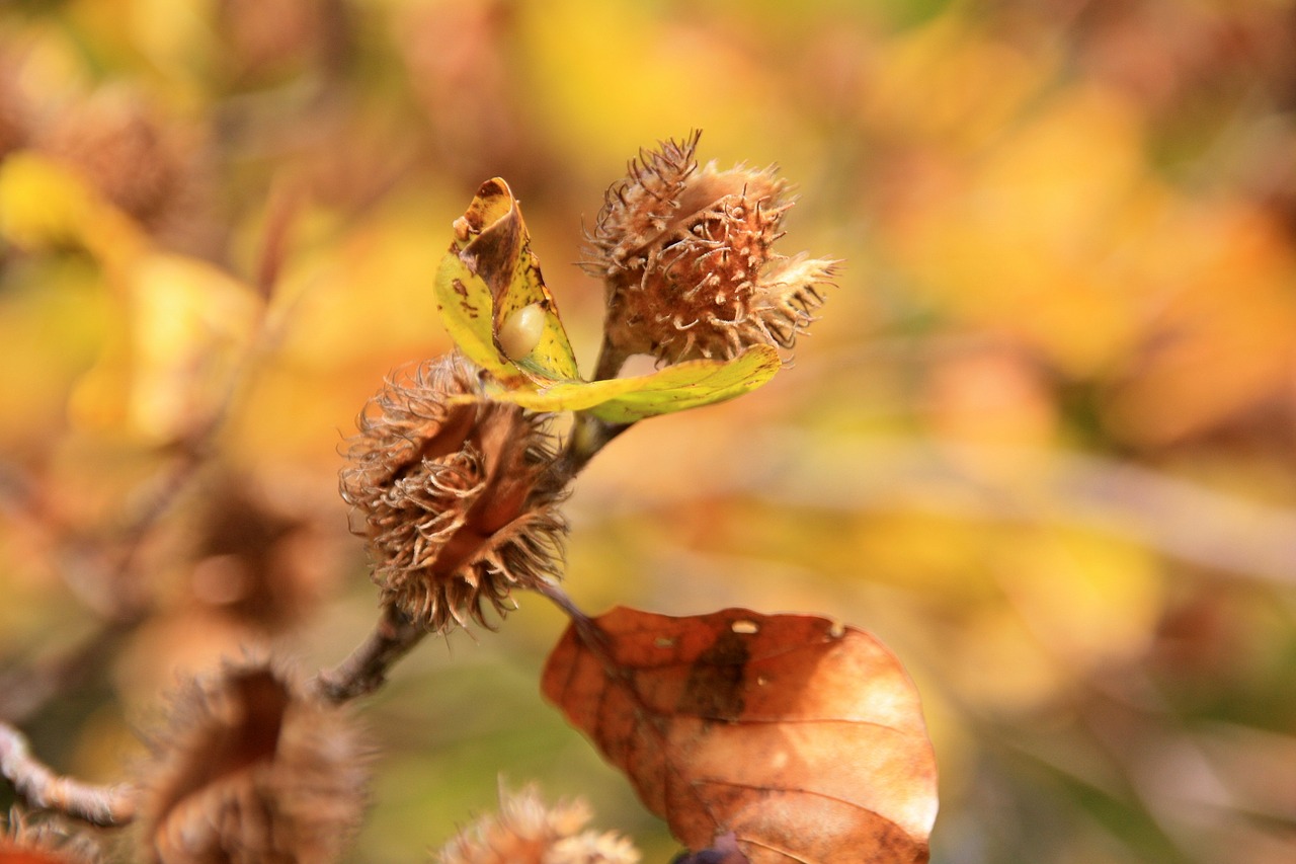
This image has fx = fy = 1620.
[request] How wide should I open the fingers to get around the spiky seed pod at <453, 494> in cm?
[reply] The spiky seed pod at <453, 494>: about 2.3 cm.
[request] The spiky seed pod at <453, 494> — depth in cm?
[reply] Estimated at 13.8 cm.
